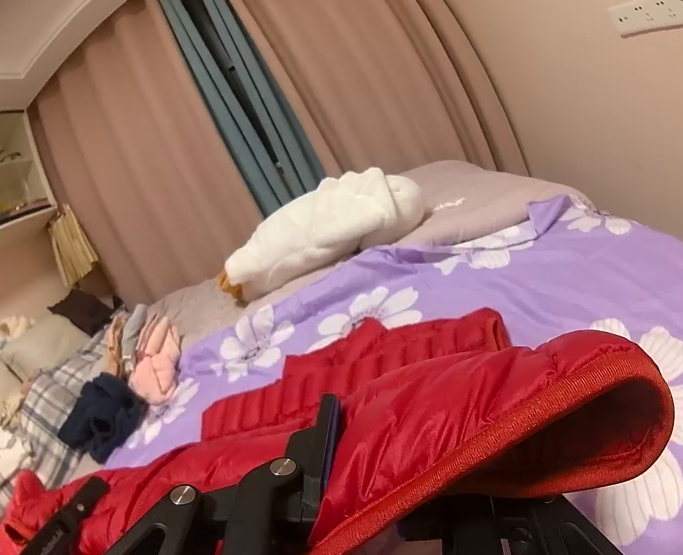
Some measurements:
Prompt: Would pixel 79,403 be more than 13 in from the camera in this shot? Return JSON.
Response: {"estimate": true}

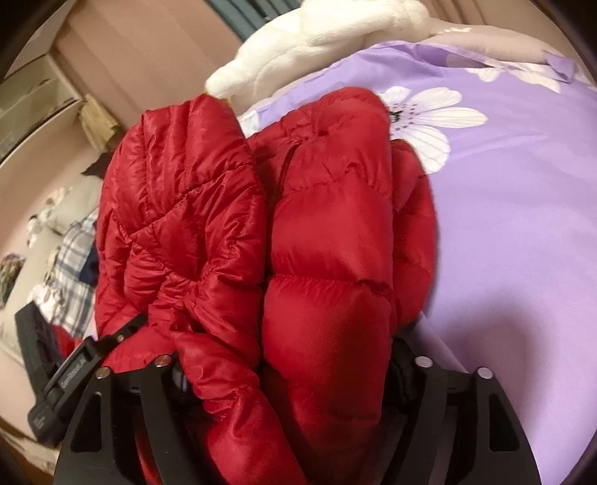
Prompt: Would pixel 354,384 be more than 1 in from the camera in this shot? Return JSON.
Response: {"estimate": true}

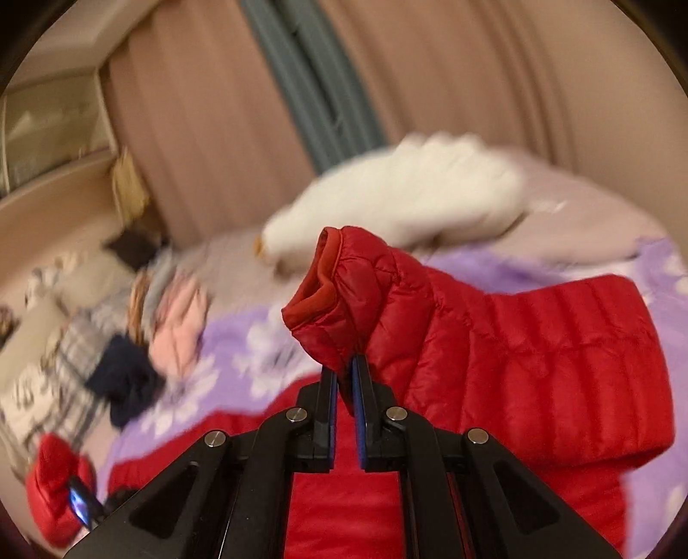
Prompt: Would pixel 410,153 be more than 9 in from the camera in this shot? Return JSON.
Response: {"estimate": true}

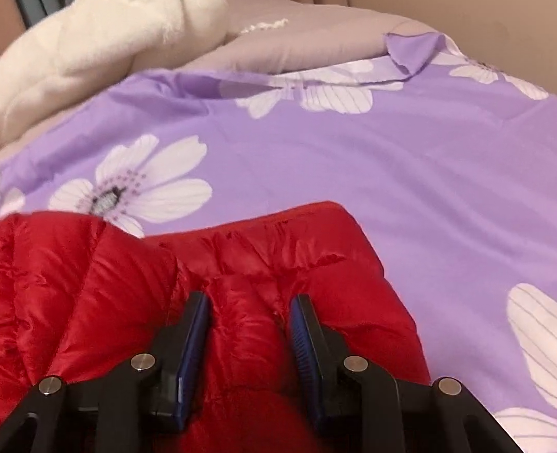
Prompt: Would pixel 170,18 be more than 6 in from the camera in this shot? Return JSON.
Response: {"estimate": true}

